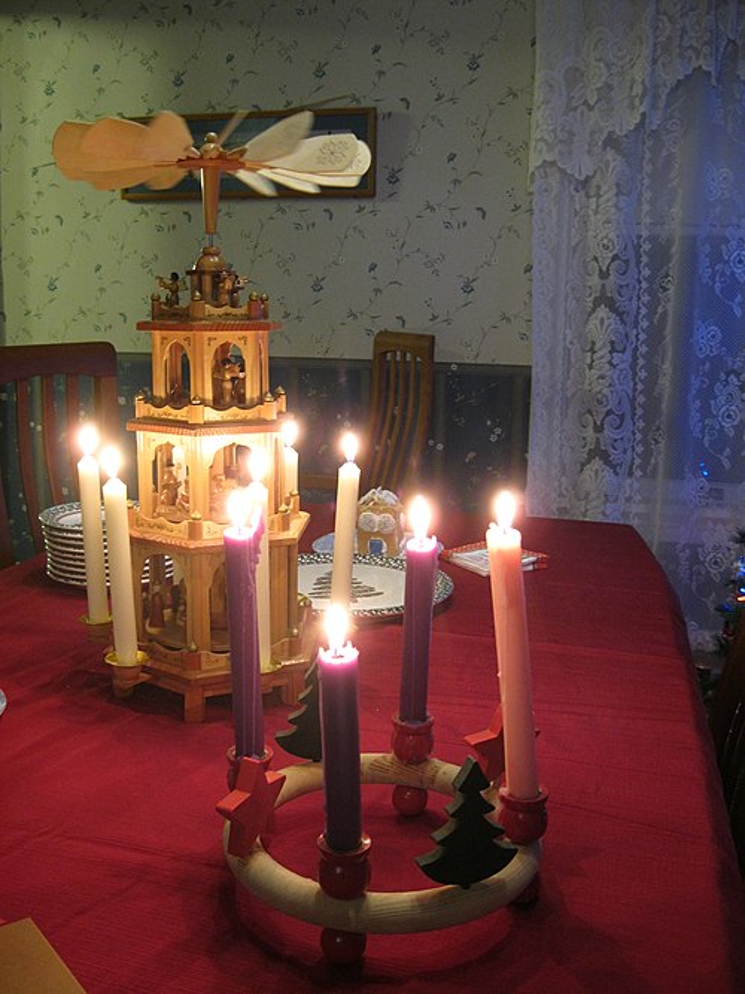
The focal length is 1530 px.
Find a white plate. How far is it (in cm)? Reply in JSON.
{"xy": [364, 584], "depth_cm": 175.3}
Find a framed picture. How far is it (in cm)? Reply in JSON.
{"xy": [251, 131], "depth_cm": 356.8}
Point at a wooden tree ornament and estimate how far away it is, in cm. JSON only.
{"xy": [467, 835], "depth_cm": 97.5}
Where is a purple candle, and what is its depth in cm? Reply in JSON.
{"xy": [245, 625], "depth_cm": 106.8}
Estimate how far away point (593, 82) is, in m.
3.154
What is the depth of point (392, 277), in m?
3.555
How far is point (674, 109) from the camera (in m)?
3.172
